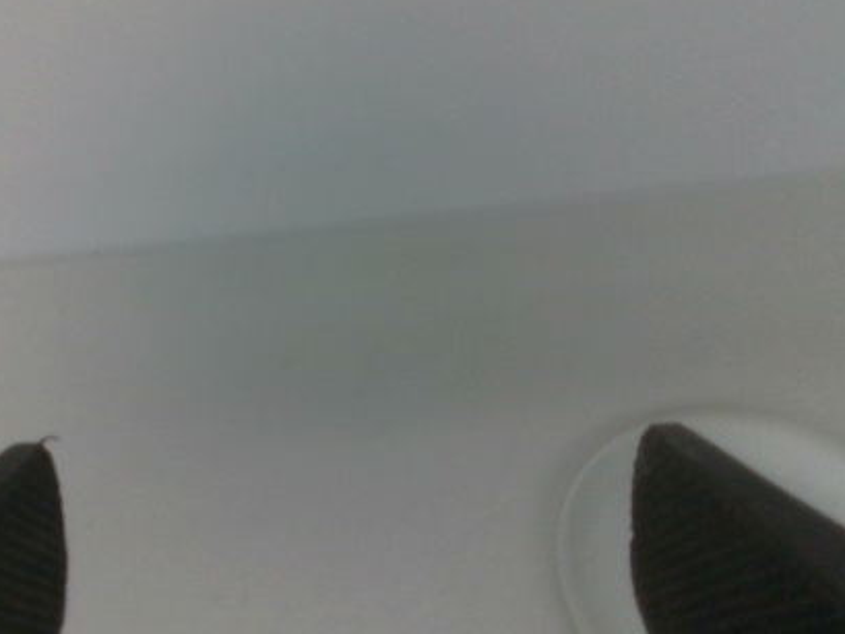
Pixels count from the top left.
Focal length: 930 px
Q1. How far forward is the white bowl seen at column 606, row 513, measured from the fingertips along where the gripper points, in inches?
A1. Roughly 12.0 inches.

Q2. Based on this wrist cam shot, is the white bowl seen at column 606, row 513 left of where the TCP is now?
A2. no

